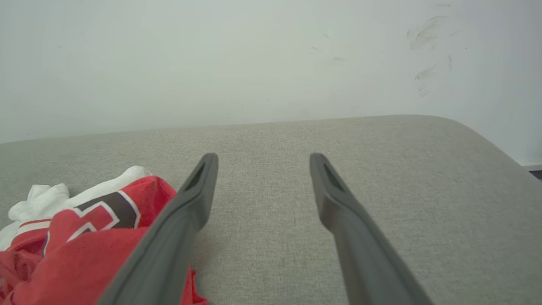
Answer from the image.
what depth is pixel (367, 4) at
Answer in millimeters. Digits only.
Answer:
461
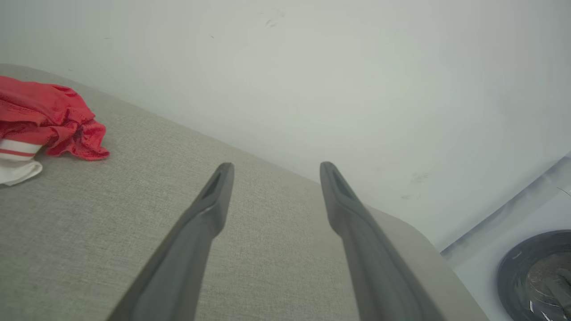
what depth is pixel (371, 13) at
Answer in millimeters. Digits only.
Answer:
517
